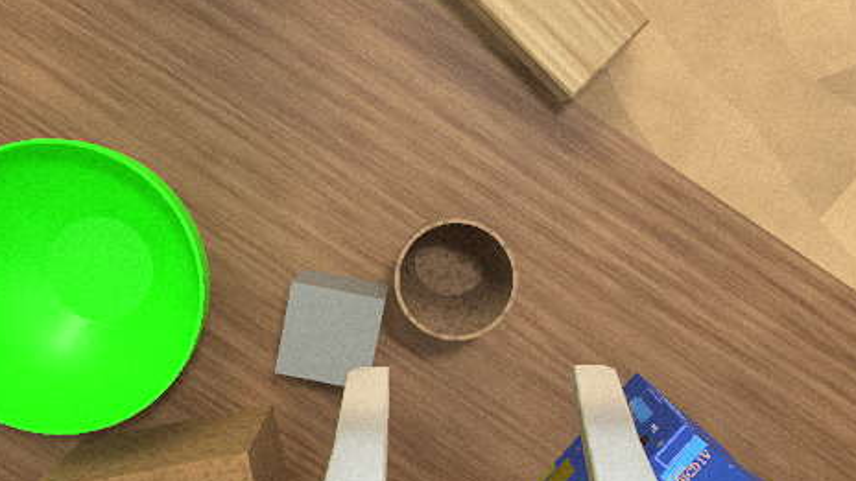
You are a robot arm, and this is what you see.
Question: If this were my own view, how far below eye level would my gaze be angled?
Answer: 84 degrees

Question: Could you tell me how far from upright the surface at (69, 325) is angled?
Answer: 56 degrees

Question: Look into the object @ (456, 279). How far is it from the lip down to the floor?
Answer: 0.06 metres

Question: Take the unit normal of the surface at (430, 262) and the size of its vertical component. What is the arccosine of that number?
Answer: 0 degrees

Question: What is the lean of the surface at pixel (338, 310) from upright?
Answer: 90 degrees

